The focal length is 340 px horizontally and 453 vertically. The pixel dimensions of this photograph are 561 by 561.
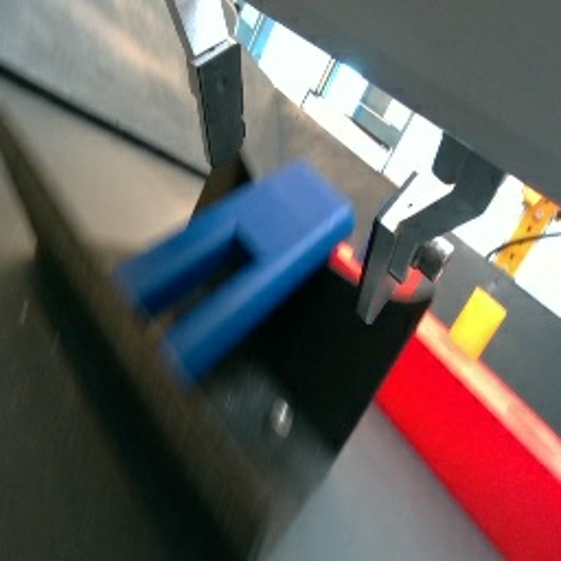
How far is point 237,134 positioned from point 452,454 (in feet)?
0.653

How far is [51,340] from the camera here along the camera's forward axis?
108mm

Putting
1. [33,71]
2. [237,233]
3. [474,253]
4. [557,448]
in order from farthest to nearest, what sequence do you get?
[474,253]
[557,448]
[33,71]
[237,233]

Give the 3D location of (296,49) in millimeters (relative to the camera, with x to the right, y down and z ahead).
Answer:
(235, -1769, 3465)

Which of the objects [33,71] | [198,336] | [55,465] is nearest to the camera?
[55,465]

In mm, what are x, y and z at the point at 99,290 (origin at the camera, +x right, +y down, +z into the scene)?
(-40, 2, 78)

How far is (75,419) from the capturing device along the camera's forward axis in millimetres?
94

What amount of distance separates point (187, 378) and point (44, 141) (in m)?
0.182

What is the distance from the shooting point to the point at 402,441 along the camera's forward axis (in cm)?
22.9

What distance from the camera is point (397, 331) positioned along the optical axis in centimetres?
13.8

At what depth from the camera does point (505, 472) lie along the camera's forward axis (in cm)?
20.4

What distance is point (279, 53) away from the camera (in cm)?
353.0

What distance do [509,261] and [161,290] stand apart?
1.971ft

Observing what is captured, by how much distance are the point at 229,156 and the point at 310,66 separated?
11.716ft

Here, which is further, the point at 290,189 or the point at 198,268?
the point at 290,189

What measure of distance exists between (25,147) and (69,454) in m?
0.064

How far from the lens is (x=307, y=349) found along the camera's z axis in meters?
0.156

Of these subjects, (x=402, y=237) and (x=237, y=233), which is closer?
(x=402, y=237)

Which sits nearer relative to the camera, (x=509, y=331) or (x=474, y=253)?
(x=509, y=331)

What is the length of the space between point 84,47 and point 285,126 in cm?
42.0

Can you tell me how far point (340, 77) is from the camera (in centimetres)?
332.3

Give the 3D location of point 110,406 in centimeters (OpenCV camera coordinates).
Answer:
(-5.0, 2.9, 10.4)

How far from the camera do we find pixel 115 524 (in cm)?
8.2
